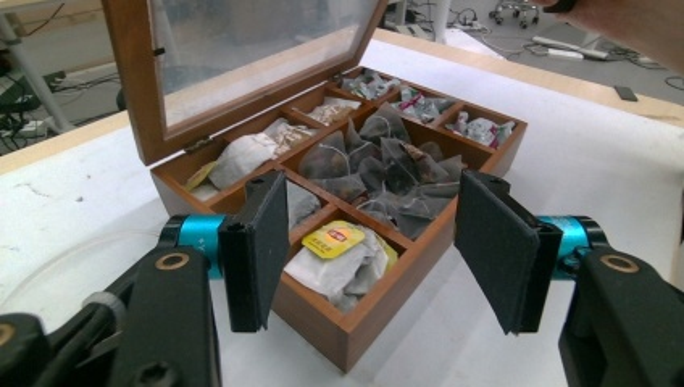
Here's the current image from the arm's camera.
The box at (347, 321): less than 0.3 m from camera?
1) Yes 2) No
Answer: 1)
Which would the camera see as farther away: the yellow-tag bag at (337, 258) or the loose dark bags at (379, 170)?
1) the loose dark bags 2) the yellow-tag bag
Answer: 1)
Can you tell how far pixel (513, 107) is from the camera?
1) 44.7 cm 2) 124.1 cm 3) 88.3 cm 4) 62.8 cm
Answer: 1)
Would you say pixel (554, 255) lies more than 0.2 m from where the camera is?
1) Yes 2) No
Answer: 2)
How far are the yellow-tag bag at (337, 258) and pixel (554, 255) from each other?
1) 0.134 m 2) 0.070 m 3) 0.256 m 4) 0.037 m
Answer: 1)
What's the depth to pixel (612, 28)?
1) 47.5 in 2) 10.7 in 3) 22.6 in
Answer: 2)
